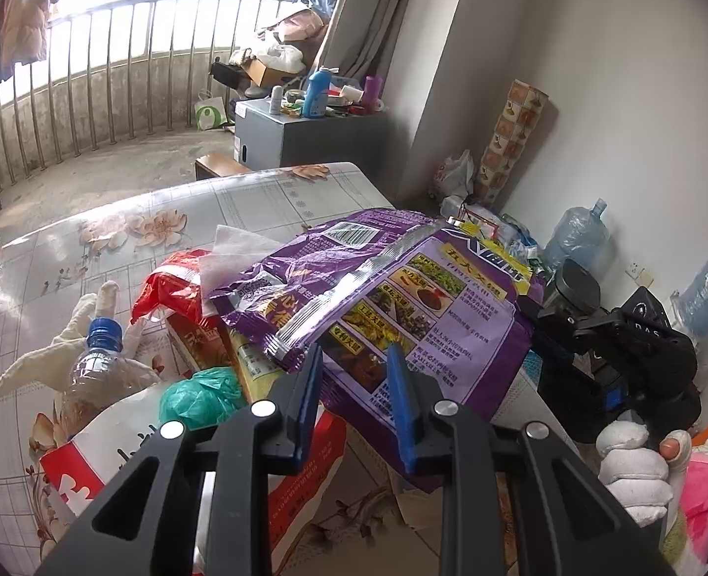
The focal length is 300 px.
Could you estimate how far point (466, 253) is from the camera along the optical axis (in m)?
0.19

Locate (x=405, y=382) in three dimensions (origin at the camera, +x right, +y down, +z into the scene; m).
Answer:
(0.016, 0.029, 0.089)

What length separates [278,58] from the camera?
109.5 centimetres

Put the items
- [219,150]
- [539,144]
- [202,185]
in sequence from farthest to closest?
[219,150] > [539,144] > [202,185]

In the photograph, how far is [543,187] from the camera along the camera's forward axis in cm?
134.6

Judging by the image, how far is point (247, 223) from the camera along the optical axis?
35.3cm

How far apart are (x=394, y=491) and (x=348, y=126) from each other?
116.4 centimetres

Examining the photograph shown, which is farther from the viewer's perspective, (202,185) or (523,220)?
(523,220)

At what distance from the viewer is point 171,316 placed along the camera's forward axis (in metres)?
0.21

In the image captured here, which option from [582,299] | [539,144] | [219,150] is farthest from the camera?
[219,150]

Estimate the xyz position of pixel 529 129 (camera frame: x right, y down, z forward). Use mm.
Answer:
(873, -780, 1175)

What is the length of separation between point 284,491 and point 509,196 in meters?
1.81

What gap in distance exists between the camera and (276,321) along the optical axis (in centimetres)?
14.6

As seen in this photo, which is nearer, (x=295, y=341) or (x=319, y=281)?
(x=295, y=341)

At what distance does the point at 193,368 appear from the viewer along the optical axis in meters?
0.20

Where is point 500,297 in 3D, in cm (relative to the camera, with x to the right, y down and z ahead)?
(8.8, 0.6, 16.7)

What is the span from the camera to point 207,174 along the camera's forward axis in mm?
1031

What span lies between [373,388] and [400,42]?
4.981 ft

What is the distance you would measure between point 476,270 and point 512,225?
1.52 metres

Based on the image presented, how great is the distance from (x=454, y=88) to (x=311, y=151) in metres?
0.75

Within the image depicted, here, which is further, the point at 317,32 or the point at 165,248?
the point at 317,32

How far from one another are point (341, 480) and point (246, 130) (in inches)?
46.52

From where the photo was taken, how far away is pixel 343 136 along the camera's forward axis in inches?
42.53
